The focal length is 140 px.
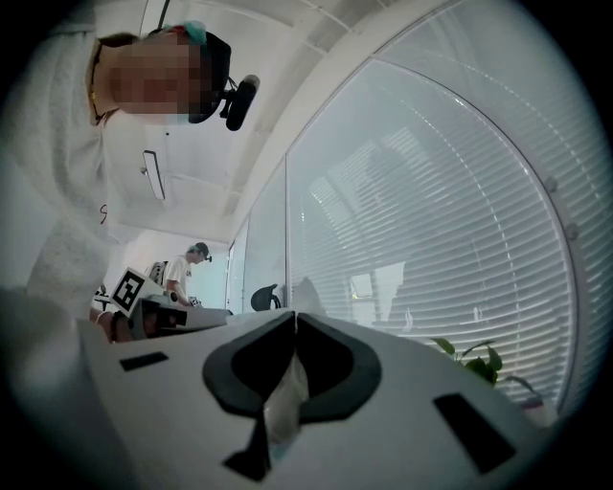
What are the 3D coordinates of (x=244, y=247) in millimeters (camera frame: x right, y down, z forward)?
(-803, 61, 2060)

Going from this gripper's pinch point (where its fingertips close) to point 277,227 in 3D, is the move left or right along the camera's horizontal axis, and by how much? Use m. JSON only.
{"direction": "left", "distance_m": 0.168}

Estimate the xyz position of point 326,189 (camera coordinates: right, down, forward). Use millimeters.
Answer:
(142, -280, 724)

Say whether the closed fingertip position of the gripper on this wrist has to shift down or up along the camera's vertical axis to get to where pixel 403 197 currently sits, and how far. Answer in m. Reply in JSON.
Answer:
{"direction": "up", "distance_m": 0.198}

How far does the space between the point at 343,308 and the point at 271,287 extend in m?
0.428

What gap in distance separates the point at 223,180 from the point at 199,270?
2.268 m

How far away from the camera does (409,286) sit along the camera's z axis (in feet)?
1.117

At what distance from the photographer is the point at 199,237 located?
3.395m

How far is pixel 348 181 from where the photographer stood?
599 mm

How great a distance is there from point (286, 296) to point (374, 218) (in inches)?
25.56

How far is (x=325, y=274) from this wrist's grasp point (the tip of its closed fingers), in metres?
0.553

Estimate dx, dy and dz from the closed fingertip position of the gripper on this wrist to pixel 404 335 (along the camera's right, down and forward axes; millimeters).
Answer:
(307, 209, 208)

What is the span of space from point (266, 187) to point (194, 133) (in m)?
1.766

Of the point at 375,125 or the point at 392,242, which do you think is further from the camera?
the point at 375,125

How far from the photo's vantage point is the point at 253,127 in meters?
1.873

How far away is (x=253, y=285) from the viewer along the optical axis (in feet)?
4.642

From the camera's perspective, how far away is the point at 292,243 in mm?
917

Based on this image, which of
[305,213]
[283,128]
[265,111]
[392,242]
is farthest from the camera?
[265,111]

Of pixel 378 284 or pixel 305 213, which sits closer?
pixel 378 284

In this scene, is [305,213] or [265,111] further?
[265,111]

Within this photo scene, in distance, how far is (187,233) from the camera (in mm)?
3238

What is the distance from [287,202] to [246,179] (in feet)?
7.714

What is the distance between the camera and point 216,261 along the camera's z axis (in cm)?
348.7

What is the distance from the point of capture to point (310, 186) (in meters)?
0.851

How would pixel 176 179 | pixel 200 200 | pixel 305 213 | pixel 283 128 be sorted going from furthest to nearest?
pixel 200 200
pixel 176 179
pixel 283 128
pixel 305 213

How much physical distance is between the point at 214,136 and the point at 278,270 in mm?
2502

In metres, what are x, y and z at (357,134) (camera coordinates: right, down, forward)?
(0.283, -0.526, 0.572)
